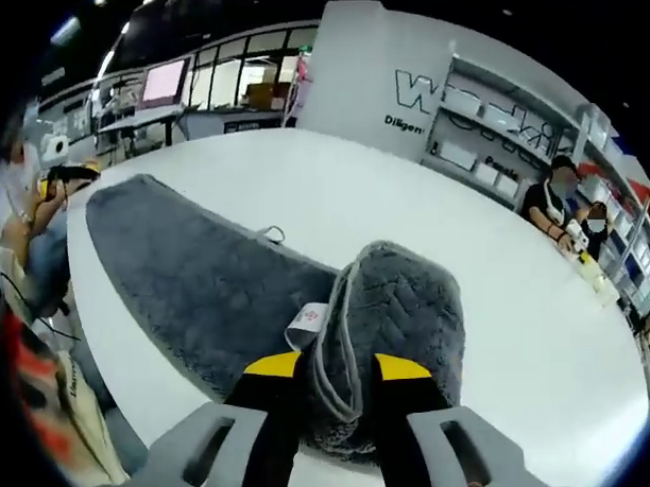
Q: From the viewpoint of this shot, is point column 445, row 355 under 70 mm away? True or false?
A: false
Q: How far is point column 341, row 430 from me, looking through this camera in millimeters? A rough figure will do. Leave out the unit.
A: 78
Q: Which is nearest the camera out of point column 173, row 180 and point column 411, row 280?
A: point column 411, row 280
